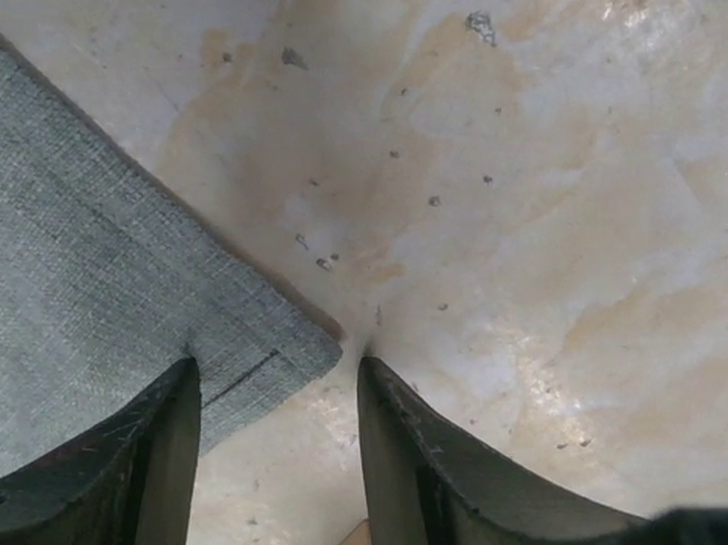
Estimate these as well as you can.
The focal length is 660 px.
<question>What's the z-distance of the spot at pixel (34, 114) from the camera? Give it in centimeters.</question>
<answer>Roughly 11.0 cm.</answer>
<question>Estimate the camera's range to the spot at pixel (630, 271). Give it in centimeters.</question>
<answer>Depth: 13.8 cm.</answer>
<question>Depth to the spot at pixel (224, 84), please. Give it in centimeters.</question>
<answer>The camera is 11.0 cm from the spot at pixel (224, 84).</answer>
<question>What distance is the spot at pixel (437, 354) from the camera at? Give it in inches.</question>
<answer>Roughly 5.8 in.</answer>
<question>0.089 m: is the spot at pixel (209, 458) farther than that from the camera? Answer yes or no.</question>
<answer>yes</answer>
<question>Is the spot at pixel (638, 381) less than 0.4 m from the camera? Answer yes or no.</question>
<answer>yes</answer>
